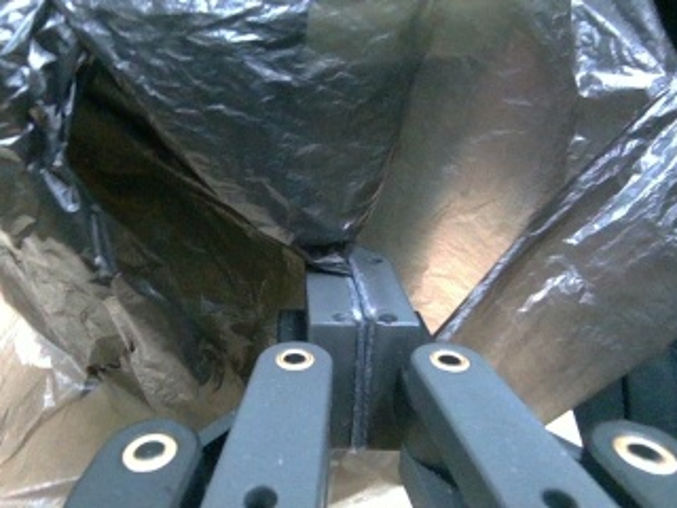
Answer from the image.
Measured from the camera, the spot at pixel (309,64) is 8.9 centimetres away.
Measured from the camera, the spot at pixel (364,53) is 9.1 centimetres away.
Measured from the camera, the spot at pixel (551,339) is 12.5 centimetres away.
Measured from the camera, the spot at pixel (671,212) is 11.8 centimetres away.
